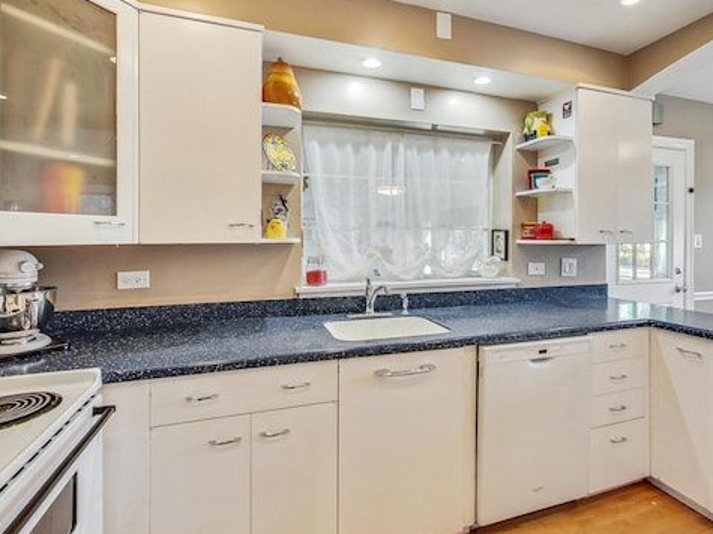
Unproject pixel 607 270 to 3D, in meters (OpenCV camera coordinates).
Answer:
(1.90, 0.03, 3.01)

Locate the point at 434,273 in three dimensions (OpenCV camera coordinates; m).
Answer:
(0.52, 0.05, 2.69)

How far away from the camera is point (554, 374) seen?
6.22ft

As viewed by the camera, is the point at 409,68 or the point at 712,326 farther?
the point at 409,68

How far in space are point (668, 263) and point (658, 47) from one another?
5.68 feet

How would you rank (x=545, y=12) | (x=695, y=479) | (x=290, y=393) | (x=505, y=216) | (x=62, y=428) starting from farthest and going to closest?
1. (x=505, y=216)
2. (x=545, y=12)
3. (x=695, y=479)
4. (x=290, y=393)
5. (x=62, y=428)

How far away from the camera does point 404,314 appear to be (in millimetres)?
2337

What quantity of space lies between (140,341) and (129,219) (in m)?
0.50

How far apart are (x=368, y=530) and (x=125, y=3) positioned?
2.28m

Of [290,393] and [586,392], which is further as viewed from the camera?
[586,392]

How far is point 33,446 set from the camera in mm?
956

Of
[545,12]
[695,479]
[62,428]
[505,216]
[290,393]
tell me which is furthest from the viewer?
[505,216]

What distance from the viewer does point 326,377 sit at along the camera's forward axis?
1595mm

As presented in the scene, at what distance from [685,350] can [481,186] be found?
1.51 metres

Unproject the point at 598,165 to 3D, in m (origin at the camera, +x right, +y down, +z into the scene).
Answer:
(1.51, -0.63, 2.50)

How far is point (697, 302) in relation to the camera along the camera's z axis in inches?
135

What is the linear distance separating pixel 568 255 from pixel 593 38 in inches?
54.4

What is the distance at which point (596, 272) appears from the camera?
295 centimetres

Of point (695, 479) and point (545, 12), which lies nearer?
point (695, 479)

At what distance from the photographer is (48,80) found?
5.01ft

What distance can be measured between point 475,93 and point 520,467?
2200 millimetres

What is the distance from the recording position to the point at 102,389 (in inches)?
54.7

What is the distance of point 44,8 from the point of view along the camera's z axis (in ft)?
4.87
